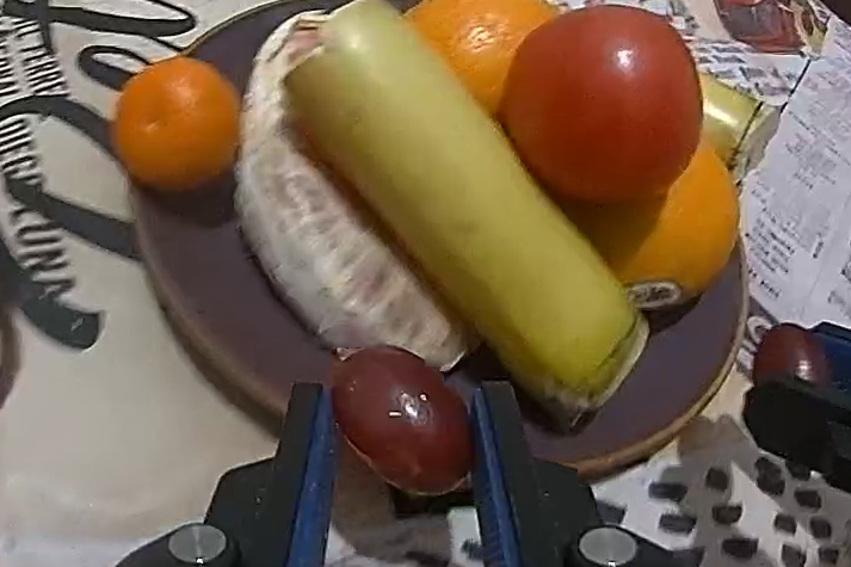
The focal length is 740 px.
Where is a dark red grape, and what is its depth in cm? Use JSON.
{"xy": [395, 411], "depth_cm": 11.3}
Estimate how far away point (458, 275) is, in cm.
16.3
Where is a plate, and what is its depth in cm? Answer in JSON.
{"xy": [229, 314], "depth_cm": 16.8}
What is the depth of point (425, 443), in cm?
11.1
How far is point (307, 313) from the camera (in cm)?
17.4
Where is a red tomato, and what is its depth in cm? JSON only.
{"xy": [600, 109], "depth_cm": 15.1}
